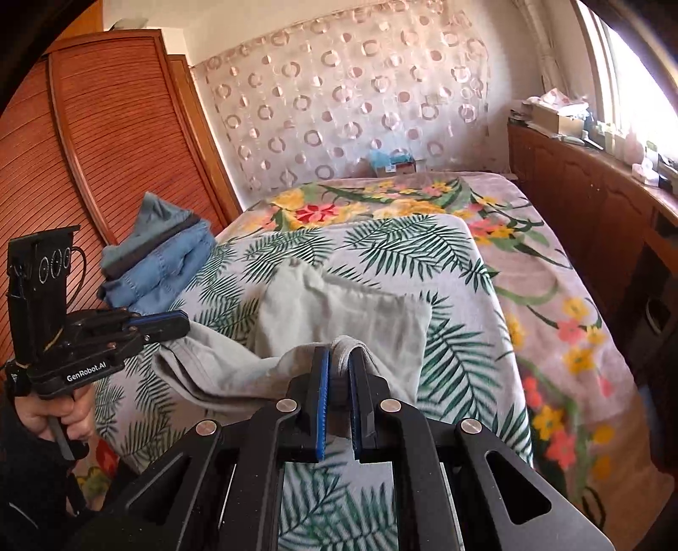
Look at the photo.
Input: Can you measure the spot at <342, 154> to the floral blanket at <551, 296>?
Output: I get 1.90 metres.
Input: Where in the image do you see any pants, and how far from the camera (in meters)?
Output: <339, 313>, 0.27 metres
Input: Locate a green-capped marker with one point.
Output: I can't see the green-capped marker here.
